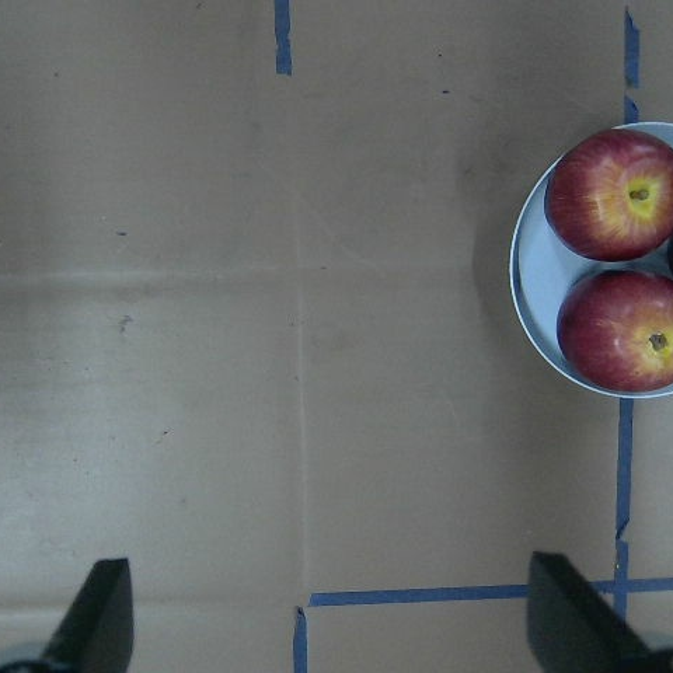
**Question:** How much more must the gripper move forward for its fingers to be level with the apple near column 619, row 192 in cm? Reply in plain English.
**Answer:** About 22.1 centimetres.

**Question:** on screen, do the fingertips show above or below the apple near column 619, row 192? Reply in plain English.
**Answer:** In the picture, the fingertips are below the apple near column 619, row 192.

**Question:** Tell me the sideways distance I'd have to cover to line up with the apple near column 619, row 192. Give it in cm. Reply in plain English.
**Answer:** 17.9 centimetres right.

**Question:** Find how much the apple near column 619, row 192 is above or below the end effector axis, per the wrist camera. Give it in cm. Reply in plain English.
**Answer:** 11.8 centimetres up.

